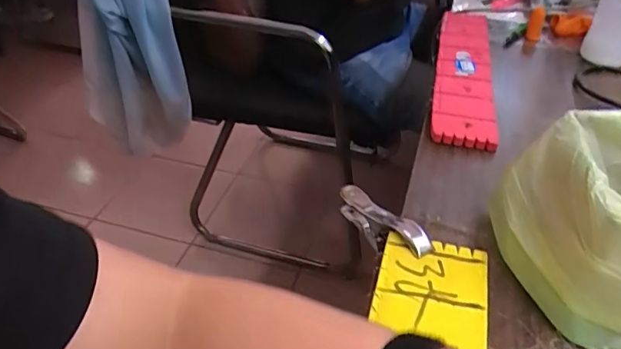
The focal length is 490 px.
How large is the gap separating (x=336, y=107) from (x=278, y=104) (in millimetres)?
144

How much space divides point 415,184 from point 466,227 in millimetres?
69

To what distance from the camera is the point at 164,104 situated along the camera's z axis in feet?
3.347

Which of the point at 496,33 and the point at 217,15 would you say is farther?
the point at 217,15

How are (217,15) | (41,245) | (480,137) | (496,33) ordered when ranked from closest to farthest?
(41,245) → (480,137) → (496,33) → (217,15)

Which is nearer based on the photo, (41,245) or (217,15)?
(41,245)

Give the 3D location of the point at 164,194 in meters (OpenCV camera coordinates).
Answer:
(-0.502, 0.067, 1.671)

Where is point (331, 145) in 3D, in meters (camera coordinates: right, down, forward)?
(0.070, -0.096, 1.616)

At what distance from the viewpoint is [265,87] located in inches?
38.57

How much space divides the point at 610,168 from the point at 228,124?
82.8 centimetres

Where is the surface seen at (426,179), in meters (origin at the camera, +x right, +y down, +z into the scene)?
(0.115, 0.005, 0.484)

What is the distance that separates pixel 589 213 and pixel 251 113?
2.587ft

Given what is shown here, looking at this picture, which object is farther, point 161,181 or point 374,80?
point 161,181

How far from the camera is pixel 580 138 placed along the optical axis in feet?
1.146

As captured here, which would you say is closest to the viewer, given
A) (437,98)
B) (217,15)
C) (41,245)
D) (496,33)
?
(41,245)

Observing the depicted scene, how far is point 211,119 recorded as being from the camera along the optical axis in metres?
1.058

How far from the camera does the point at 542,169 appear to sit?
37.4 cm

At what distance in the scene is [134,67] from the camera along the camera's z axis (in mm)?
939

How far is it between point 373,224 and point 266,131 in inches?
45.20

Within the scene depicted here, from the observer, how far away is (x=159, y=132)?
1137 millimetres

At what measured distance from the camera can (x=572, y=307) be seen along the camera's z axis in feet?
1.106

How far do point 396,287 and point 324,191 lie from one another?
48.25 inches

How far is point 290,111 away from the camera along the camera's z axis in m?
1.005
